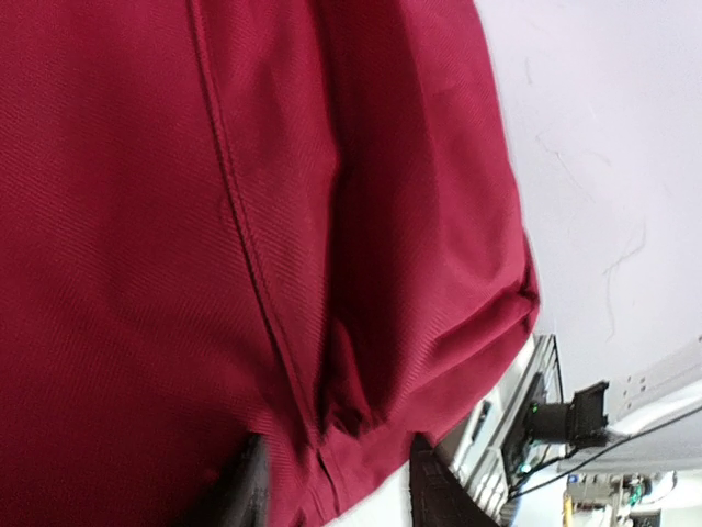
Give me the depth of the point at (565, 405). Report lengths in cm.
around 42.0 cm
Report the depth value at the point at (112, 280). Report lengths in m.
around 0.077 m
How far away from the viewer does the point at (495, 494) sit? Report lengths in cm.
around 36.9 cm
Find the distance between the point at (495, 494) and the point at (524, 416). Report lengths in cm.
around 12.2 cm
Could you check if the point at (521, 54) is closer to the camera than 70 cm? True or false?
true
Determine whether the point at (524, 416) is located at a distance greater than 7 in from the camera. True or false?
true
